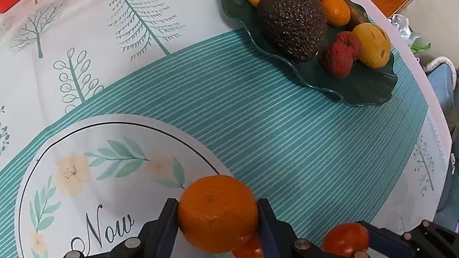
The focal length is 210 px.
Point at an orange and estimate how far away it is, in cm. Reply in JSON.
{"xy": [218, 219], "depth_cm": 9.8}
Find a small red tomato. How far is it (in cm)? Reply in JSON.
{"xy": [249, 252], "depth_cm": 11.3}
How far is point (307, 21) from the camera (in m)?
0.126
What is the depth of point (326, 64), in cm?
16.0
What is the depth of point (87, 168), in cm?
12.9
